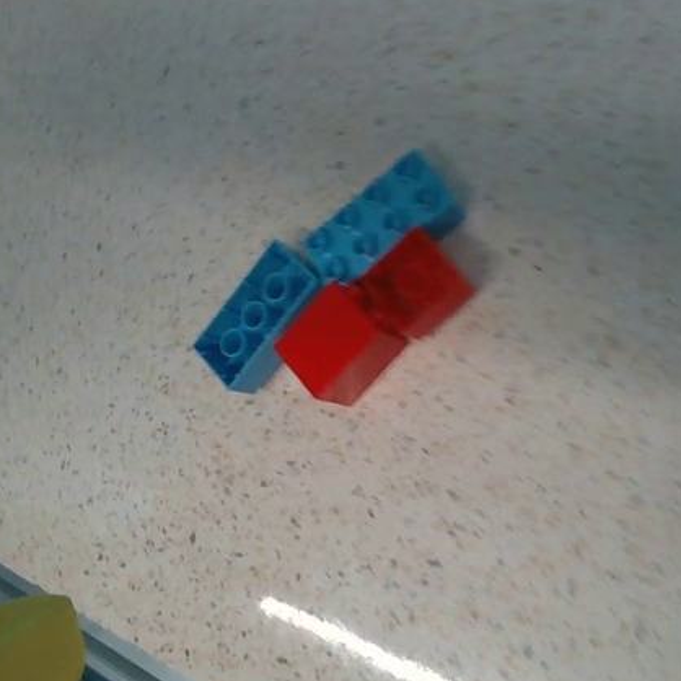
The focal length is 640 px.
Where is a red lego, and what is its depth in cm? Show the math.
Pixel: (333, 346)
Endpoints: (299, 313), (373, 379)
Apparent span = √((373 − 299)² + (379 − 313)²) = 99 px
Actual span ≈ 4.1 cm
Depth = focal length × actual span / apparent span = 640 × 4.1 / 99 = 26.5 cm
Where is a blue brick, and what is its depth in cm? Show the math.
Pixel: (235, 346)
Endpoints: (219, 376), (305, 266)
Apparent span = √((305 − 219)² + (376 − 266)²) = 140 px
Actual span ≈ 6.3 cm
Depth = focal length × actual span / apparent span = 640 × 6.3 / 140 = 28.8 cm
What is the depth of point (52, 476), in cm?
35.6
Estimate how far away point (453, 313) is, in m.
0.264
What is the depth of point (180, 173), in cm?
34.2
